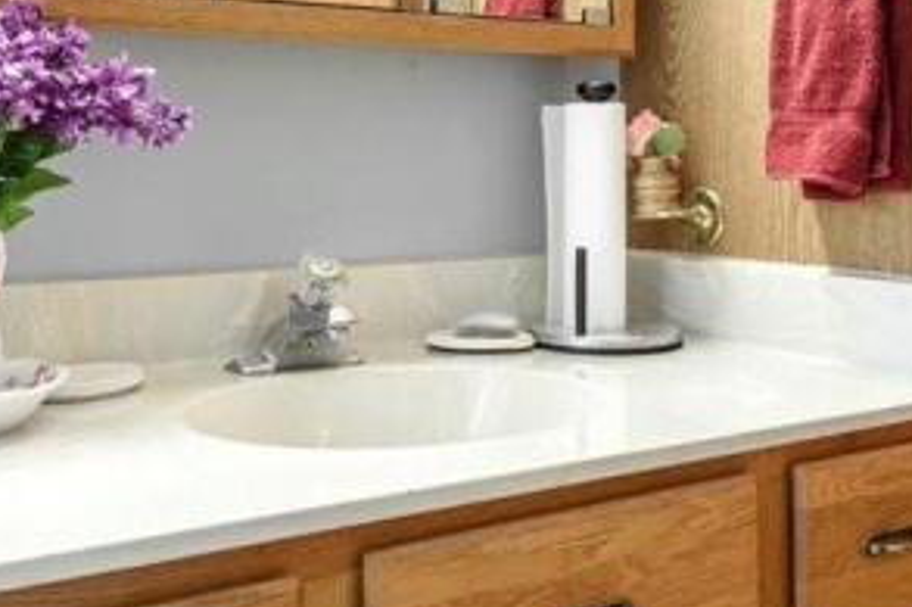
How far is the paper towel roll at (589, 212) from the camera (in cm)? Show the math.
Edge pixels: (582, 87), (585, 337)
True size: about 30.9 cm
Size in pixels = sqrt((585 - 582)^2 + (337 - 87)^2) = 250 px
Focal length: about 1190 px
Distance = focal length * true size / size in pixels = 1190 * 30.9 / 250 = 147.1 cm
